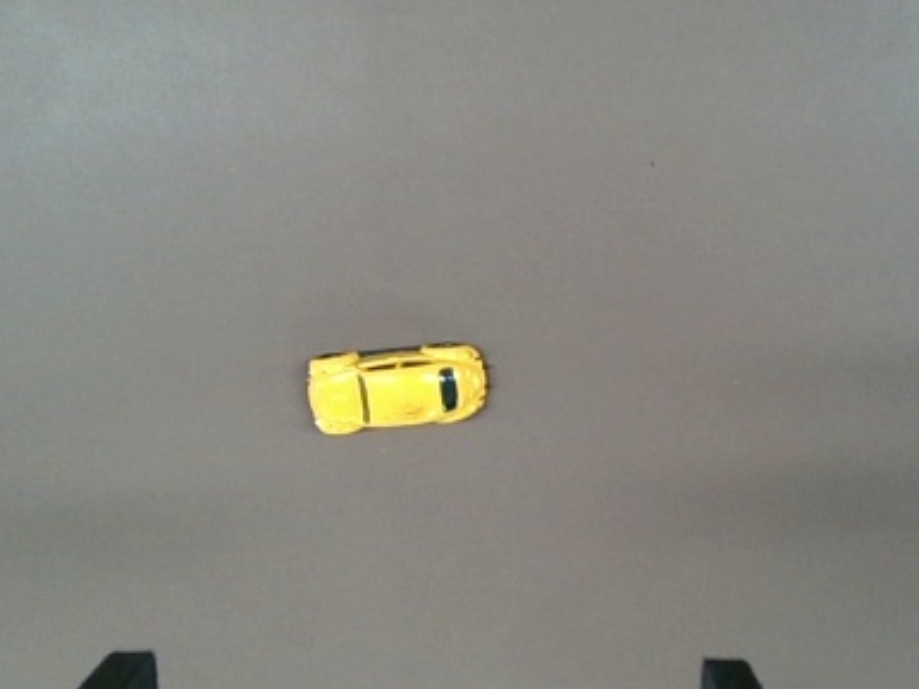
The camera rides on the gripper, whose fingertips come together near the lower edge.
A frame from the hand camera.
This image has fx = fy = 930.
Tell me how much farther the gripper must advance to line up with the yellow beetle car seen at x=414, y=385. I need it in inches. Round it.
Approximately 15in.
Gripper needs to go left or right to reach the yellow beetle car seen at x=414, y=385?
Looks like left.
